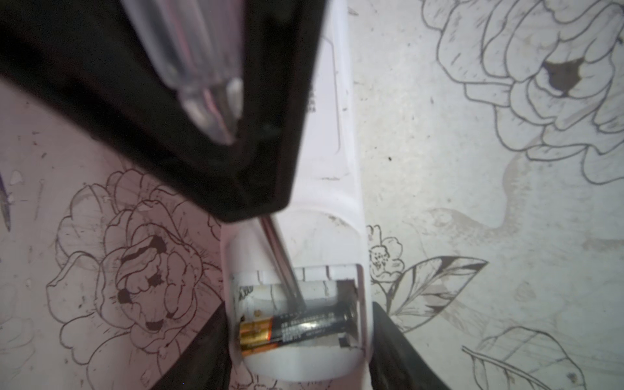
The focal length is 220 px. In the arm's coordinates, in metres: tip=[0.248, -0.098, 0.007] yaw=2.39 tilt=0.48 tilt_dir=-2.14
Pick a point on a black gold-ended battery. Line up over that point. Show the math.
Black gold-ended battery: pixel (296, 329)
Going straight down, the gripper lands at: (297, 317)
Offset right in the image ~ 0.001 m
Offset up in the image ~ 0.004 m
Image right, in the arm's axes = (cos(yaw), sin(yaw)) = (cos(2.39), sin(2.39)) = (-0.731, 0.683)
Image up, in the arm's axes = (-sin(yaw), cos(yaw)) = (-0.683, -0.731)
Move = offset right * image right + offset up * image up = 0.001 * (-0.731, 0.683) + 0.004 * (-0.683, -0.731) = (-0.003, -0.002) m
Goal = tip + move = (0.248, -0.098) + (-0.003, -0.002) = (0.245, -0.100) m
Distance to move = sqrt((-0.003)**2 + (-0.002)**2) = 0.004 m
Already lined up (within 0.02 m)? 0.004 < 0.02, so yes
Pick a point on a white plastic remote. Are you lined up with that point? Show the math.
White plastic remote: pixel (331, 188)
Going straight down, the gripper lands at: (297, 317)
Offset right in the image ~ 0.013 m
Offset up in the image ~ 0.052 m
Image right, in the arm's axes = (cos(yaw), sin(yaw)) = (cos(2.39), sin(2.39)) = (-0.731, 0.683)
Image up, in the arm's axes = (-sin(yaw), cos(yaw)) = (-0.683, -0.731)
Move = offset right * image right + offset up * image up = 0.013 * (-0.731, 0.683) + 0.052 * (-0.683, -0.731) = (-0.045, -0.029) m
Goal = tip + move = (0.248, -0.098) + (-0.045, -0.029) = (0.203, -0.127) m
Distance to move = sqrt((-0.045)**2 + (-0.029)**2) = 0.054 m
Lined up (within 0.02 m)? 0.054 >= 0.02, so no
